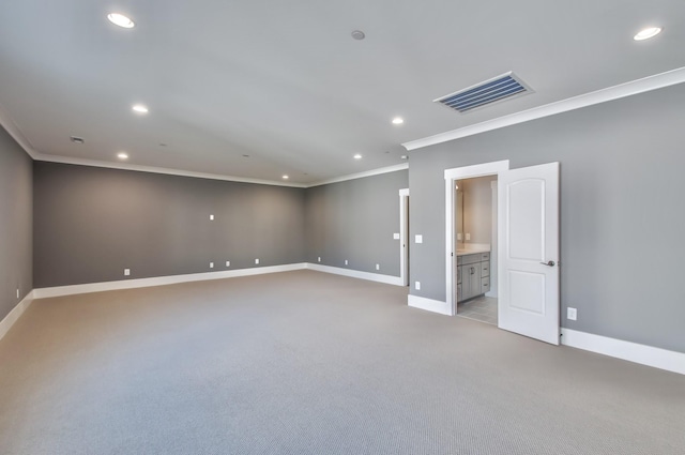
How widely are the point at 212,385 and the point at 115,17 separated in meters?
2.86

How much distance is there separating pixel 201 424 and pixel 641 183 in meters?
4.45

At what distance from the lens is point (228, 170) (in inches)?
289

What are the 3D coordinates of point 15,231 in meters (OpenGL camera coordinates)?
(-4.90, -0.06, -4.52)

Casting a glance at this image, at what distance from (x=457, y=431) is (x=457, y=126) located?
3.64 meters

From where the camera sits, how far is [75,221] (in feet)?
20.1

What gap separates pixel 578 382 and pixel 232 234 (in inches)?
301

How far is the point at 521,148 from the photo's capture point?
3807mm

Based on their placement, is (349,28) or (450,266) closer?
(349,28)

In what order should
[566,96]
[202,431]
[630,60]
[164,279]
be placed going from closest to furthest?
1. [202,431]
2. [630,60]
3. [566,96]
4. [164,279]

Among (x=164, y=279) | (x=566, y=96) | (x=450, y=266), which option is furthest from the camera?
(x=164, y=279)

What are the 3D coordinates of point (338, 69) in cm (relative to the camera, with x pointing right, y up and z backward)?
(-3, 141, -269)

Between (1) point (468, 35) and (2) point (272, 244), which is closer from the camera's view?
(1) point (468, 35)

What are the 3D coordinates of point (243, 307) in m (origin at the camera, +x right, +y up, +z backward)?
(-1.65, -1.34, -5.03)

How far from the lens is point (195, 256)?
7.62 m

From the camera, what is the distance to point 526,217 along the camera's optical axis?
12.1ft

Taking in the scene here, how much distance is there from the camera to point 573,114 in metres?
3.39

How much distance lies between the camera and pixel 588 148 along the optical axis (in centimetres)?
331

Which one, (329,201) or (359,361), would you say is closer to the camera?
(359,361)

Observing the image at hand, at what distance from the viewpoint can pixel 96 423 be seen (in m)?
2.10

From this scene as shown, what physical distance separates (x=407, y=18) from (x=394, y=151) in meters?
3.61

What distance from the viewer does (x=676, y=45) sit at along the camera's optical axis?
2355 millimetres

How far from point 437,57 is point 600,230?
2.56 meters
